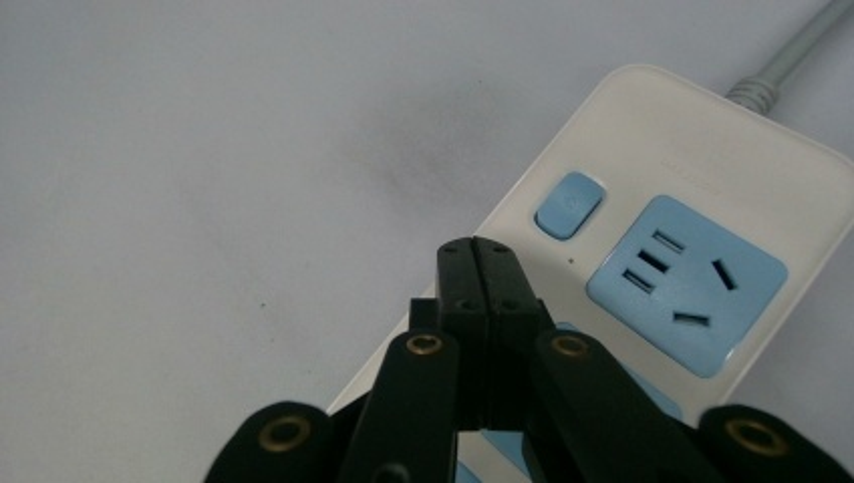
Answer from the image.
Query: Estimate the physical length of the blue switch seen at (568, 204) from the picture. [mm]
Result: It's 19 millimetres long.
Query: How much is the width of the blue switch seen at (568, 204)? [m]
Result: roughly 0.012 metres
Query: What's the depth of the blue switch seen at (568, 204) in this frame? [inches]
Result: 4.6 inches from the camera.
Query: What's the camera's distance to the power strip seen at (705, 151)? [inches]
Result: Estimated at 4.4 inches.
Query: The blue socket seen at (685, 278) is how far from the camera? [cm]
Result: 10.5 centimetres.
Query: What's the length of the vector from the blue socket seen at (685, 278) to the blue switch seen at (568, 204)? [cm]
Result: About 3.3 centimetres apart.
